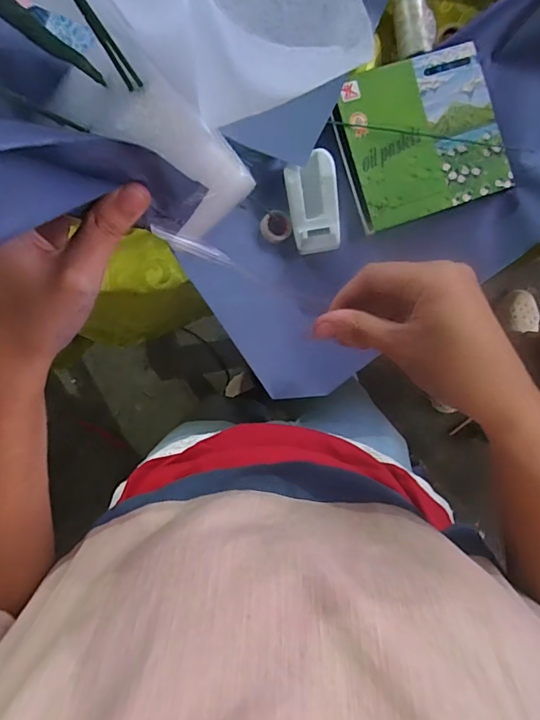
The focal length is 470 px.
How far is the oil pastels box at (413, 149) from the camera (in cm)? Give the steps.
Edge pixels: (342, 157), (493, 111)
True size ≈ 17.7 cm
Apparent size = √((493 - 342)² + (157 - 111)²) = 158 px
Distance from the camera = focal length · true size / apparent size = 470 · 17.7 / 158 = 52.7 cm
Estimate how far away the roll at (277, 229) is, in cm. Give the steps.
Edge pixels: (275, 210), (275, 244)
True size ≈ 3.7 cm
Apparent size = 244 - 210 = 34 px
Distance from the camera = focal length · true size / apparent size = 470 · 3.7 / 34 = 51.1 cm
